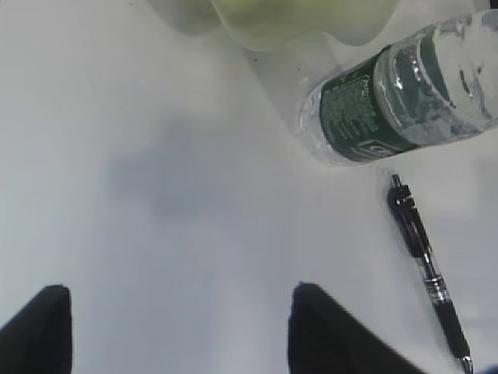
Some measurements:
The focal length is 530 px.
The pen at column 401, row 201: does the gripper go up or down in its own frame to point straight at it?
down
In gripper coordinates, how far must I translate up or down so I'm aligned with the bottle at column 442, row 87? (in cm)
2.5 cm up
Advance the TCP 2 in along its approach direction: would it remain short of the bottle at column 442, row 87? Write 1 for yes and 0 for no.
1
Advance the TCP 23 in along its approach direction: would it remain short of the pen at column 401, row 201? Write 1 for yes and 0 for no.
0
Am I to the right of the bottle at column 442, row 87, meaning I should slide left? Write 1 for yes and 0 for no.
0
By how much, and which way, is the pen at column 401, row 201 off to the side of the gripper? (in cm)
15.3 cm right
